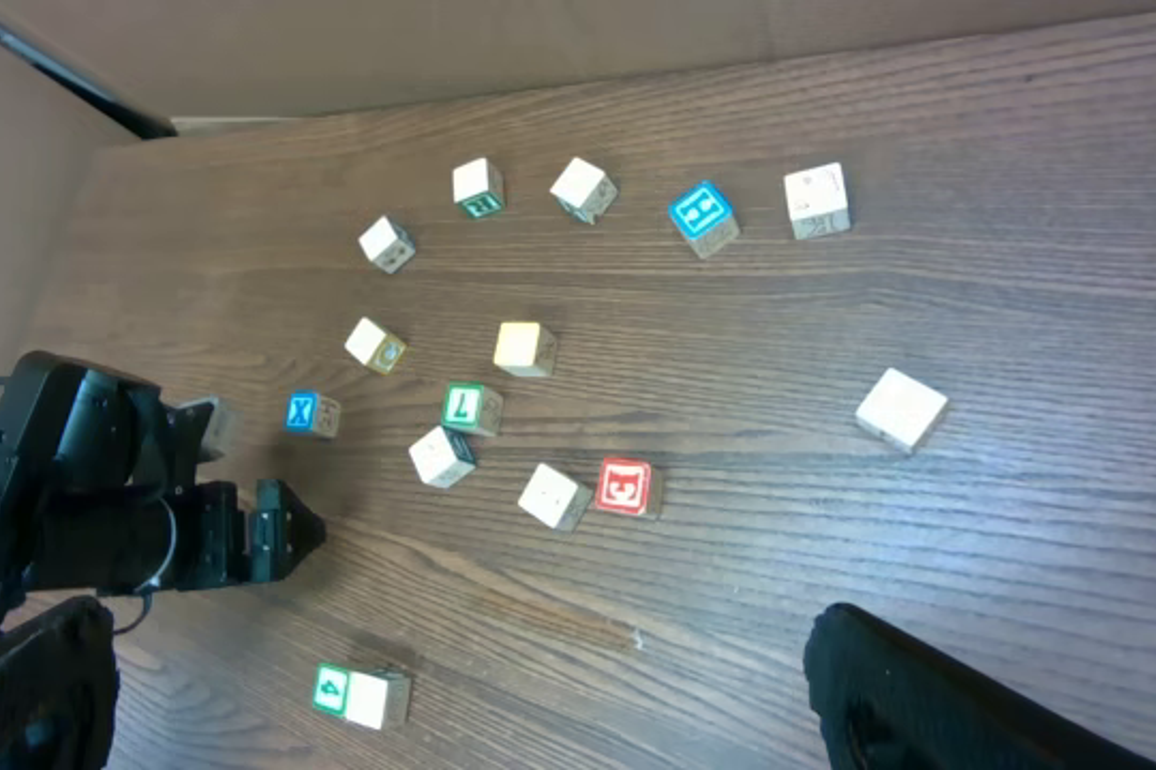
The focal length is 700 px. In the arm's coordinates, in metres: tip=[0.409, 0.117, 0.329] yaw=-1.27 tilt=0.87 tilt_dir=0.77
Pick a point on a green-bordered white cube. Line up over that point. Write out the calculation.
Green-bordered white cube: at (472, 409)
Where the gripper would land: (775, 620)
Gap right in the picture ≈ -0.176 m
Gap up in the picture ≈ 0.136 m
Picture right, in the arm's axes = (cos(yaw), sin(yaw)) = (cos(-1.27), sin(-1.27)) = (0.296, -0.955)
Picture up, in the arm's axes = (-sin(yaw), cos(yaw)) = (0.955, 0.296)
Move = gap right * picture right + gap up * picture up = -0.176 * (0.296, -0.955) + 0.136 * (0.955, 0.296) = (0.078, 0.208) m
Target = tip + move = (0.409, 0.117) + (0.078, 0.208) = (0.487, 0.325) m
Distance to move = sqrt(0.078^2 + 0.208^2) = 0.222 m
Already lined up (within 0.02 m)? 0.222 >= 0.02, so no
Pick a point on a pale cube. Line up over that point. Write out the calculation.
Pale cube: at (900, 409)
Where the gripper would land: (775, 620)
Gap right in the picture ≈ 0.073 m
Gap up in the picture ≈ 0.101 m
Picture right, in the arm's axes = (cos(yaw), sin(yaw)) = (cos(-1.27), sin(-1.27)) = (0.296, -0.955)
Picture up, in the arm's axes = (-sin(yaw), cos(yaw)) = (0.955, 0.296)
Move = gap right * picture right + gap up * picture up = 0.073 * (0.296, -0.955) + 0.101 * (0.955, 0.296) = (0.118, -0.040) m
Target = tip + move = (0.409, 0.117) + (0.118, -0.040) = (0.527, 0.077) m
Distance to move = sqrt(0.118^2 + (-0.040)^2) = 0.125 m
Already lined up (within 0.02 m)? 0.125 >= 0.02, so no
